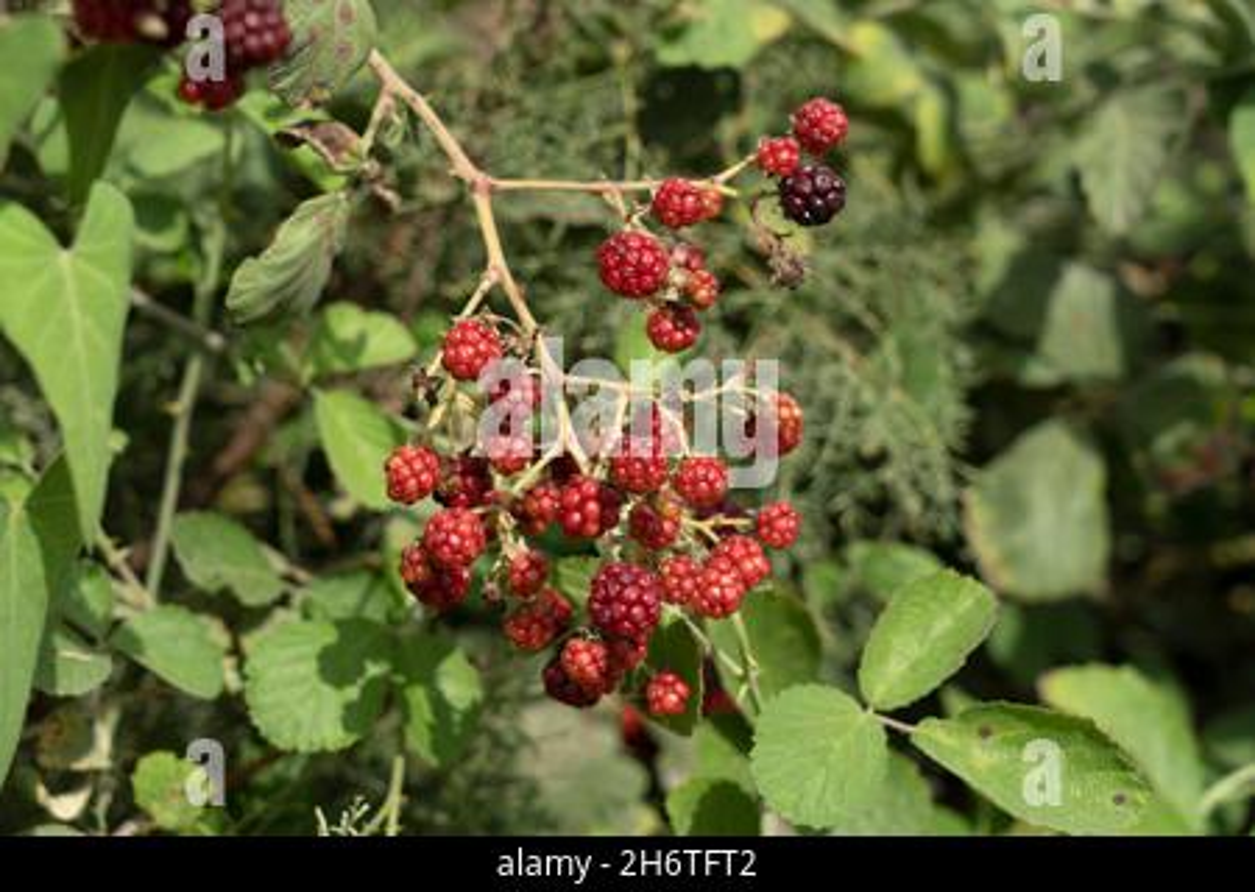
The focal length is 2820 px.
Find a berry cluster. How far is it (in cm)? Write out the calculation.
Pixel: (587, 503)
Edges: (391, 458), (748, 592)
Size in the image = √((748 − 391)² + (592 − 458)²) = 381 px
Actual size ≈ 6.3 cm
Depth = focal length × actual size / size in the image = 2820 × 6.3 / 381 = 46.6 cm
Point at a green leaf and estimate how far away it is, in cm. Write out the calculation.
Pixel: (1024, 765)
Edges: (921, 723), (1147, 804)
Size in the image = √((1147 − 921)² + (804 − 723)²) = 240 px
Actual size ≈ 4.3 cm
Depth = focal length × actual size / size in the image = 2820 × 4.3 / 240 = 50.5 cm
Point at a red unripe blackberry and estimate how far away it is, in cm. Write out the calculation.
Pixel: (626, 600)
Edges: (612, 561), (640, 639)
Size in the image = √((640 − 612)² + (639 − 561)²) = 83 px
Actual size ≈ 1.3 cm
Depth = focal length × actual size / size in the image = 2820 × 1.3 / 83 = 44.2 cm
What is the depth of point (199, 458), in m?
0.66
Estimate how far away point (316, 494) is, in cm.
66.0
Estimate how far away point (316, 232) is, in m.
0.50
